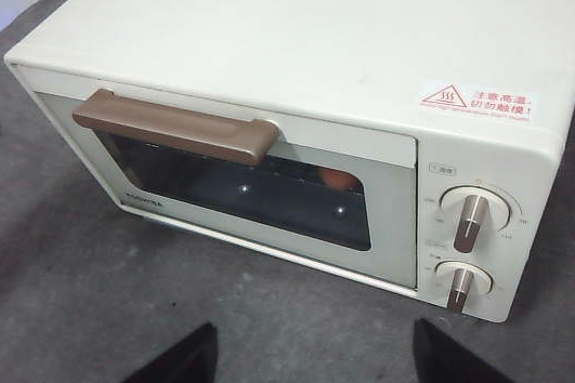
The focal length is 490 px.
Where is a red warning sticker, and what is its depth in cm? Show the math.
Position in the image: (448, 96)
Endpoints: (421, 91), (534, 108)
Size in the image = sqrt((534 - 421)**2 + (108 - 91)**2) = 114 px
Actual size ~ 5.3 cm
Depth = focal length * actual size / size in the image = 490 * 5.3 / 114 = 22.8 cm
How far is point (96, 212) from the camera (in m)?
0.517
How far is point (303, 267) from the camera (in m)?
0.437
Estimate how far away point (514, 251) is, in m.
0.276
